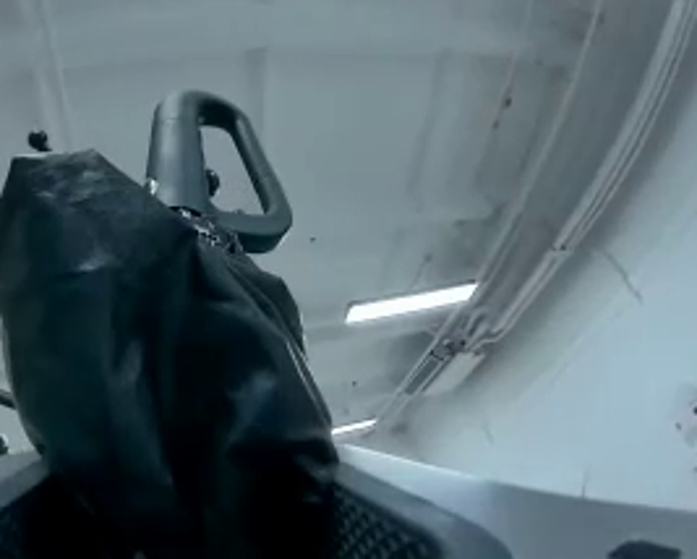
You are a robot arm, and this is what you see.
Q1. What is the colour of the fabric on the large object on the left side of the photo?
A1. The fabric is black.

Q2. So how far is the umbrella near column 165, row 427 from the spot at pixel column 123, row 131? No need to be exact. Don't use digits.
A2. Two hundred eighty-two centimetres.

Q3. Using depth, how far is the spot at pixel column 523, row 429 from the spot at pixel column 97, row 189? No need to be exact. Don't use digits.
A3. Five hundred sixty-three centimetres.

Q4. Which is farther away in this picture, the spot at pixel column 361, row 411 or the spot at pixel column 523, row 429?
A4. The spot at pixel column 361, row 411.

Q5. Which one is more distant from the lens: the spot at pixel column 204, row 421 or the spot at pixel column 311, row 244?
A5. The spot at pixel column 311, row 244.

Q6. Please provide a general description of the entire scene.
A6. The photo looks upward in an indoor space, with a dark, fabric-covered object topped by a looped handle occupying the left side. Behind it are a pale ceiling with bright elongated lights and a light-coloured wall, with pipes or conduits running along where they meet. Parts of a pale surface and dark textured pieces are visible along the bottom edge.

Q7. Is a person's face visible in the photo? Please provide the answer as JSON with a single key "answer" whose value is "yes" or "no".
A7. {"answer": "no"}

